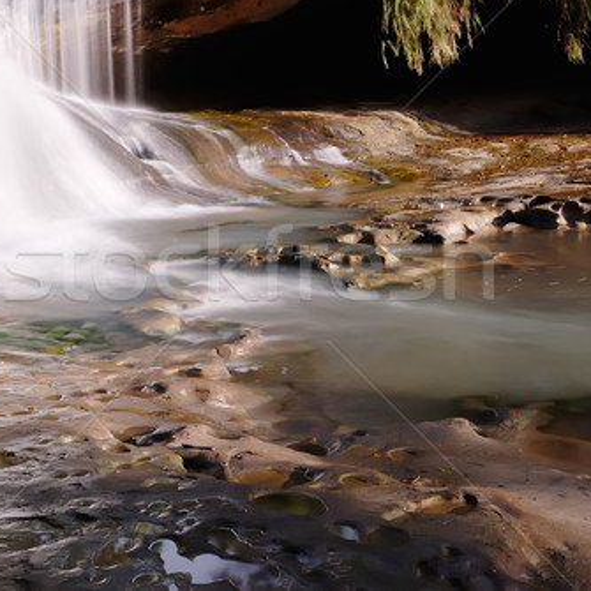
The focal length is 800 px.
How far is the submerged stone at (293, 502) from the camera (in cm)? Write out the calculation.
Opposite edges: (251, 498), (327, 509)
Physical span ≈ 18.7 cm
Span in pixels = √((327 − 251)² + (509 − 498)²) = 77 px
Distance = focal length × physical span ÷ span in pixels = 800 × 18.7 ÷ 77 = 194.3 cm
